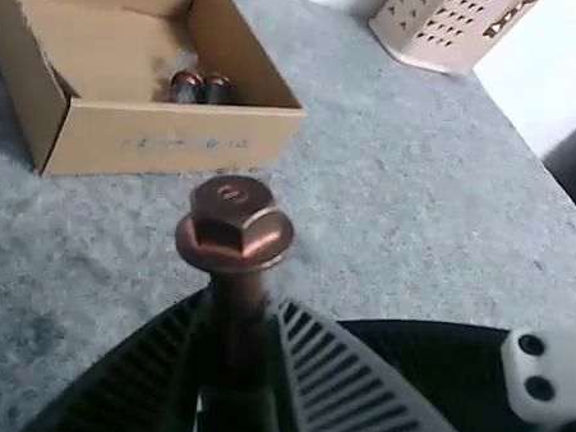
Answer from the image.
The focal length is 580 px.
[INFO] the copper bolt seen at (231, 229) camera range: 0.10 metres
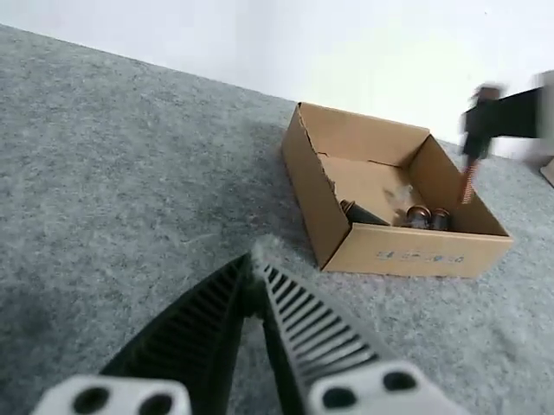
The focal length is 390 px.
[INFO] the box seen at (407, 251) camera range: 0.28 metres
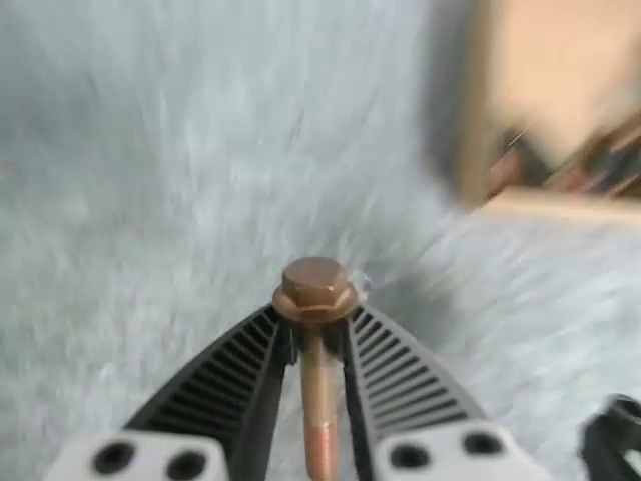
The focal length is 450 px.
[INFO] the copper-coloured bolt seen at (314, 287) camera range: 0.11 metres
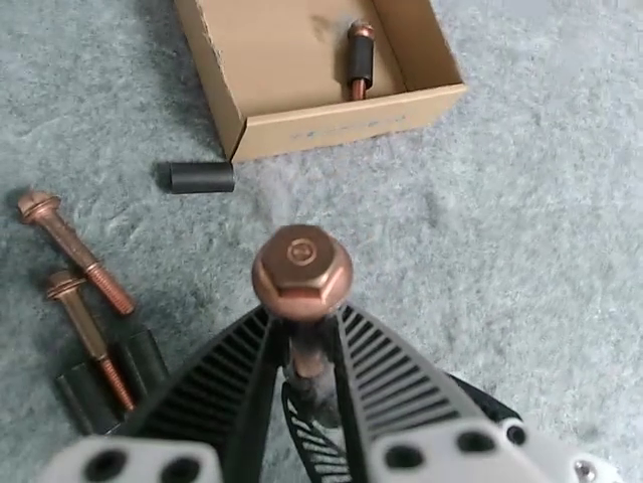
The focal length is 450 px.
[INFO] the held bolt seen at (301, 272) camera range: 0.09 metres
